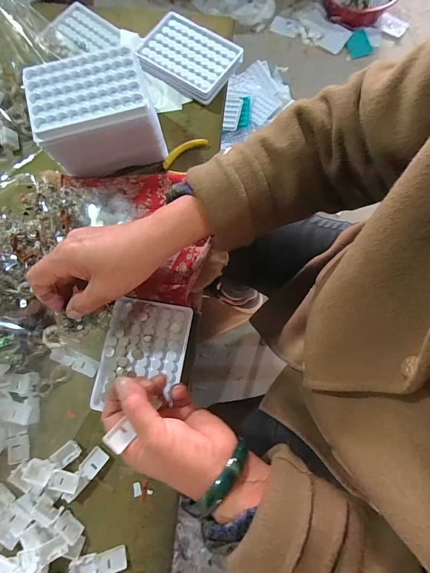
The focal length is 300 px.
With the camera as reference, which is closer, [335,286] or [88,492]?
[335,286]

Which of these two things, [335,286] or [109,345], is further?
[109,345]

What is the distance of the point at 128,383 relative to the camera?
26.2cm

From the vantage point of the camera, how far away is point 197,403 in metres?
0.987

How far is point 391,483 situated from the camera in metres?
0.199

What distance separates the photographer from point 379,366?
21.9cm

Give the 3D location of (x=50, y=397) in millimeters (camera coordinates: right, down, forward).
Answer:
(-188, 128, 347)

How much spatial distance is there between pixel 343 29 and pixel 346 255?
1.701m

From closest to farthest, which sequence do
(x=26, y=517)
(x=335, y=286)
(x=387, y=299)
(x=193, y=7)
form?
(x=387, y=299) → (x=335, y=286) → (x=26, y=517) → (x=193, y=7)

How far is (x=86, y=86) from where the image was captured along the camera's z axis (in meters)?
0.326

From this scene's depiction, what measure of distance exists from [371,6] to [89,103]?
1643mm

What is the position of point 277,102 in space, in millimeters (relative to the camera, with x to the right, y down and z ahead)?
(177, -525, 862)

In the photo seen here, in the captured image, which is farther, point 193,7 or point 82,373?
point 193,7

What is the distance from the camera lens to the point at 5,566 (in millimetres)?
294

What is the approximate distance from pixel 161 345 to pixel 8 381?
0.560 feet

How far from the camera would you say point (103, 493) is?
1.066 ft

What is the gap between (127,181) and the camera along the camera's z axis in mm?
386

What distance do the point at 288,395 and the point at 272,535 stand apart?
0.832ft

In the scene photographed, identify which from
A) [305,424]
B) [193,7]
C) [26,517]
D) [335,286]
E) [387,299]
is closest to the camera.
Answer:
[387,299]

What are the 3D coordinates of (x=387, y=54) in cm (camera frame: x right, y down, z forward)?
(77.2, -104.0, 135.3)

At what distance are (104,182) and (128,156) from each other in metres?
0.045

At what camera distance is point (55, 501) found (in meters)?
0.320

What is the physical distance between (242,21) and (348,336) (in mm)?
1631
